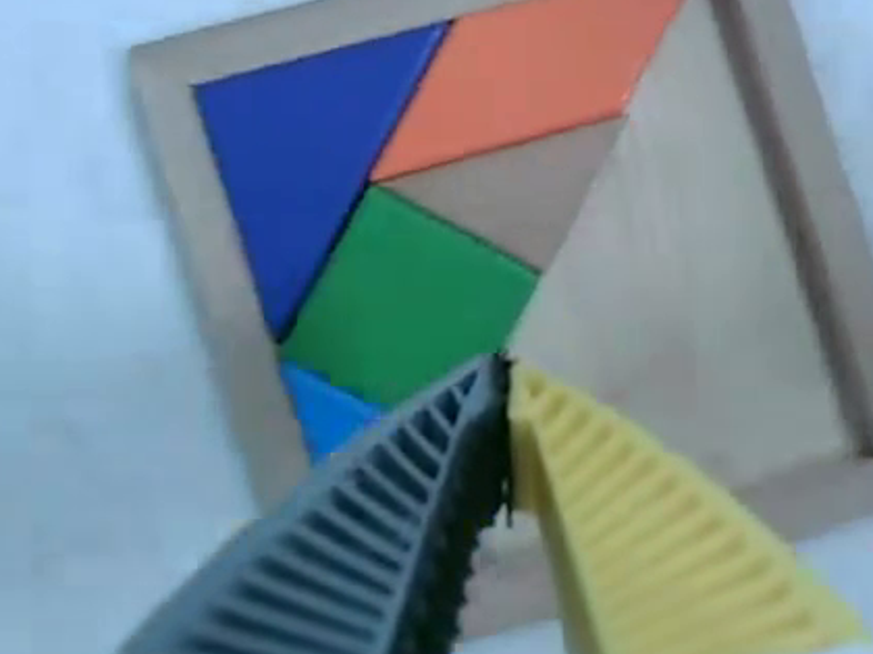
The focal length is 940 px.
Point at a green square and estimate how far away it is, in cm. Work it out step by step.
Pixel: (412, 310)
Edges: (365, 400), (455, 227)
Span in pixels = sqrt((455 - 365)**2 + (400 - 227)**2) = 195 px
Physical span ~ 3.5 cm
Distance = focal length * physical span / span in pixels = 940 * 3.5 / 195 = 16.9 cm
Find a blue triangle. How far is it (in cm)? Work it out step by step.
Pixel: (298, 146)
Edges: (196, 92), (365, 182)
Span in pixels = sqrt((365 - 196)**2 + (182 - 92)**2) = 191 px
Physical span ~ 3.4 cm
Distance = focal length * physical span / span in pixels = 940 * 3.4 / 191 = 16.7 cm
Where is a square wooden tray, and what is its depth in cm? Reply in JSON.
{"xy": [815, 204], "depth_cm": 18.4}
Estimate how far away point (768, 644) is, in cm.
7.8
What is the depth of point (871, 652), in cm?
7.6
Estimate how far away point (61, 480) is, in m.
0.175
